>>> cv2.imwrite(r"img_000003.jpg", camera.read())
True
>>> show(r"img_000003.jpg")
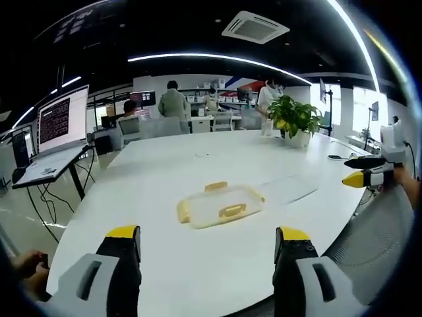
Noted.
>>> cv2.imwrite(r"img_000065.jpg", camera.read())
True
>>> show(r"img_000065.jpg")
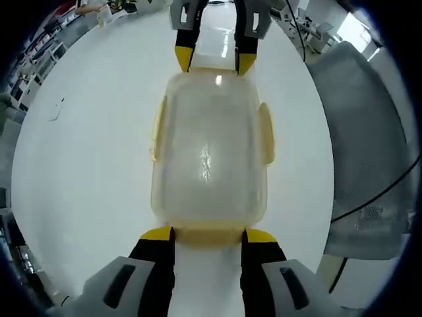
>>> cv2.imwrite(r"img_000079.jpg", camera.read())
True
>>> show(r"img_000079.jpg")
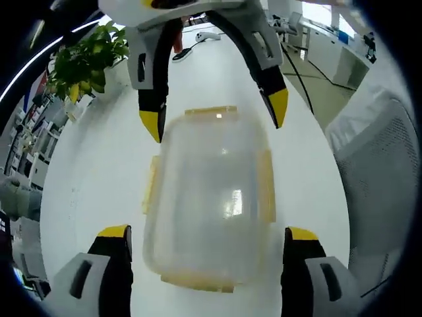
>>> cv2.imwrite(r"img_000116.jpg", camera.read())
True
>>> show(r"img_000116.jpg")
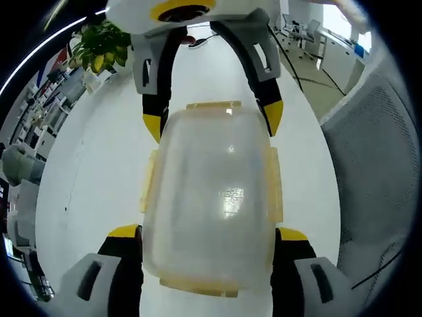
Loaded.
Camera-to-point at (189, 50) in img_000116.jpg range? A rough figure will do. Somewhere near 0.43 m.
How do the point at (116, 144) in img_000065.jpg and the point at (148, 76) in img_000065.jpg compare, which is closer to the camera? The point at (116, 144) in img_000065.jpg.
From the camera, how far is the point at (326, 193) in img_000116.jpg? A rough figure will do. 0.14 m.
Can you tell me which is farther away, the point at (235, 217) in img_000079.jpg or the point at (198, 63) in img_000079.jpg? My answer is the point at (198, 63) in img_000079.jpg.
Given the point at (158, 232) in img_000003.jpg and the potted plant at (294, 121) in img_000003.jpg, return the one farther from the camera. The farther one is the potted plant at (294, 121) in img_000003.jpg.
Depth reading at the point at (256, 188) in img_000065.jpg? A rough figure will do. Maybe 0.13 m.
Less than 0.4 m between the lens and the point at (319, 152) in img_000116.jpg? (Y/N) Y.
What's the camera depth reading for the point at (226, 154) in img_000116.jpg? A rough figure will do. Depth: 0.15 m.
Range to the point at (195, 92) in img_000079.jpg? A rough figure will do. 0.28 m from the camera.
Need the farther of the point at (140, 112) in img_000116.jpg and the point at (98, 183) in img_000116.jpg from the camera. the point at (140, 112) in img_000116.jpg
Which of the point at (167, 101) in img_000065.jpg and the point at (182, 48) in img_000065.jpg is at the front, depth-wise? Going with the point at (182, 48) in img_000065.jpg.
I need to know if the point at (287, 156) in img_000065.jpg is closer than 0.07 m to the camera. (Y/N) N.
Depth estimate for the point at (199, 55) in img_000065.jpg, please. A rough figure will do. Approximately 0.20 m.
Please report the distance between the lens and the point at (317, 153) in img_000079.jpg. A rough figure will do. 0.17 m from the camera.
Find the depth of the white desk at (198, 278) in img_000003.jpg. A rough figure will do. The camera is 0.15 m from the white desk at (198, 278) in img_000003.jpg.
